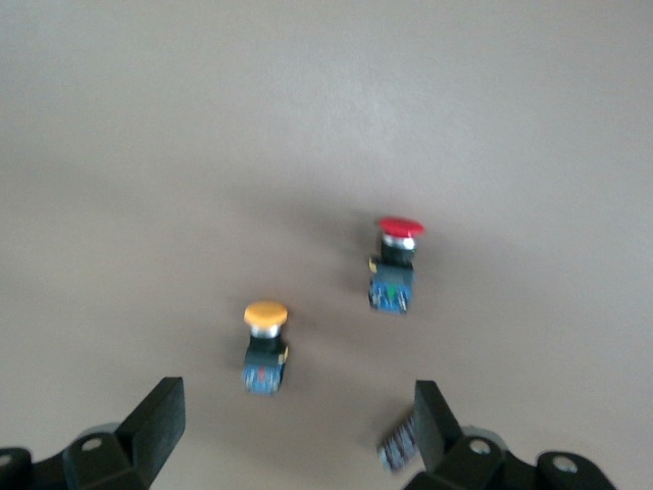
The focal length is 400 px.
Operator: To shift a zoomed-in viewing window from the red-capped button located at x=395, y=227 over to the yellow-capped button located at x=261, y=313, would the window move right or left? Return JSON.
Robot: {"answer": "left"}
Operator: Treating the image as a 2D array with row 0 at the bottom, is the yellow-capped button located at x=261, y=313 in a lower-numbered row than the red-capped button located at x=395, y=227? Return JSON.
Robot: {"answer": "yes"}
Operator: Which would a vertical shutter slit moving right-to-left across the frame expose first, the yellow-capped button located at x=261, y=313 or the red-capped button located at x=395, y=227? Return JSON.
Robot: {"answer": "the red-capped button"}
